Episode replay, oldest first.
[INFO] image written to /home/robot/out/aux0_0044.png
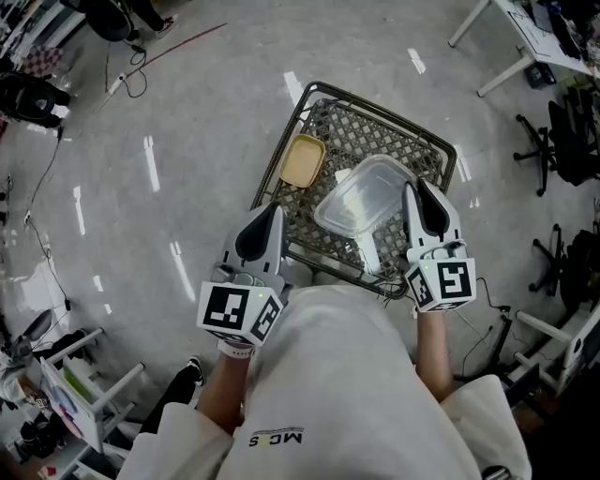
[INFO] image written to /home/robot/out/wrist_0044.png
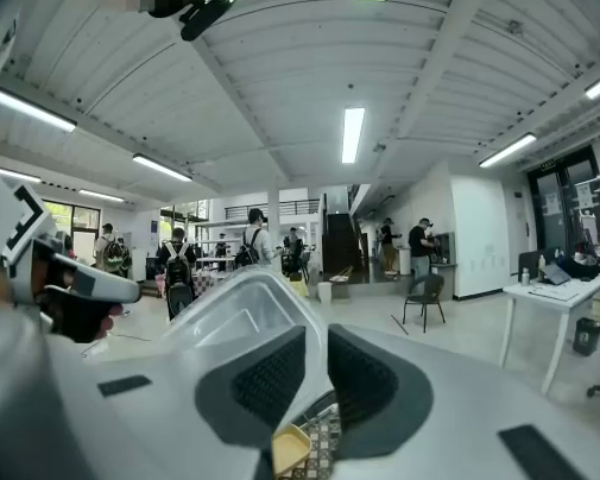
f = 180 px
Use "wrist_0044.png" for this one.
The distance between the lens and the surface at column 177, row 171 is 2.7 m.
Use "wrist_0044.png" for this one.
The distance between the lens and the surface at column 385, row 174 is 3.8 m.
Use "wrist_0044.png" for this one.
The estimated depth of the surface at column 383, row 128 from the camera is 2.2 m.
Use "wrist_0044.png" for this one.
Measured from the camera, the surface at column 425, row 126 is 2.0 m away.
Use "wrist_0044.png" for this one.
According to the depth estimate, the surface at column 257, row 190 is 4.3 m from the camera.
